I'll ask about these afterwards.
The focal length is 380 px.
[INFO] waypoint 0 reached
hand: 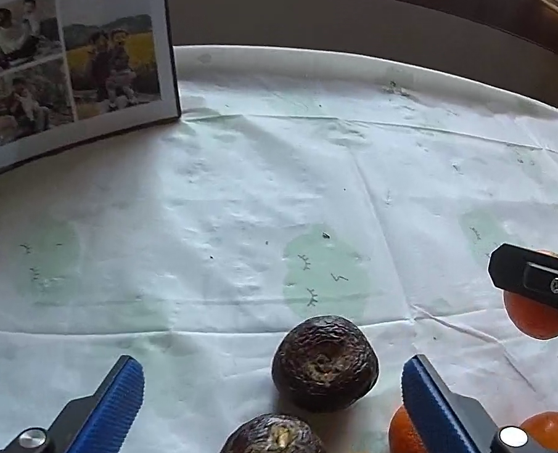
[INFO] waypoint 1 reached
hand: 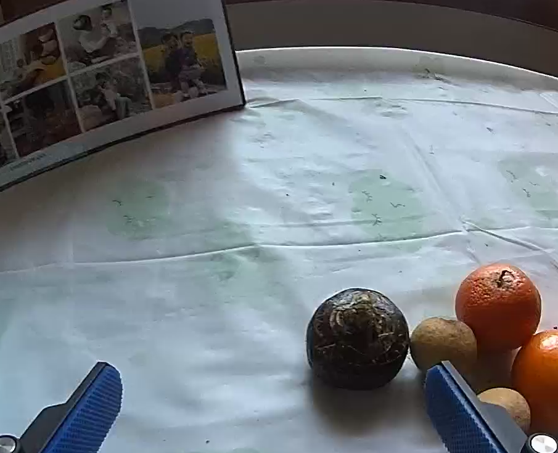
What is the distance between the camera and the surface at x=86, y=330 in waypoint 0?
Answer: approx. 0.156 m
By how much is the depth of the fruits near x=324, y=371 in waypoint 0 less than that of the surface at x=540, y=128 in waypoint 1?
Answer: 0.173 m
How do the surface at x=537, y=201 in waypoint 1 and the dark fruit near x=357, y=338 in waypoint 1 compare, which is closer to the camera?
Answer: the dark fruit near x=357, y=338 in waypoint 1
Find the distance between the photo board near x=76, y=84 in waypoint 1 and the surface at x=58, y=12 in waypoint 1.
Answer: approx. 0.070 m
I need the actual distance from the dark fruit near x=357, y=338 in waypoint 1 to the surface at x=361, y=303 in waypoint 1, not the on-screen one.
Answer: approx. 0.014 m
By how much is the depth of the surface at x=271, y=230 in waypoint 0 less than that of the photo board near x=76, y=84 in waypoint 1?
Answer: 0.063 m
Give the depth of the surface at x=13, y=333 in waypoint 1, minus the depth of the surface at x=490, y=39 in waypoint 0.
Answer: -0.469 m
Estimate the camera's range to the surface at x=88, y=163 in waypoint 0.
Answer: approx. 0.242 m
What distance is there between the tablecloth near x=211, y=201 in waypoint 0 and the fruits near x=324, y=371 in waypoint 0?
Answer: approx. 0.126 m
